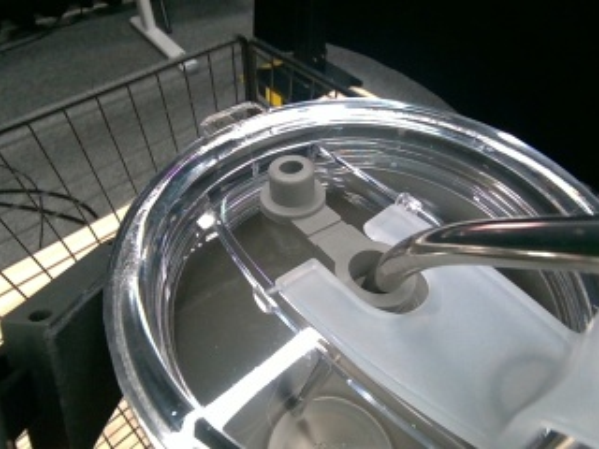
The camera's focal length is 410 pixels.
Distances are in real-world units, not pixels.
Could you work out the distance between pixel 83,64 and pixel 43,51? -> 0.20 metres
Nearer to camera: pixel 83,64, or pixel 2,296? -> Pixel 2,296
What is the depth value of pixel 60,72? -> 1.57 metres
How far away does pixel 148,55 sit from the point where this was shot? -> 1.66 metres
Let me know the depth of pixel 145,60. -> 1.63 metres
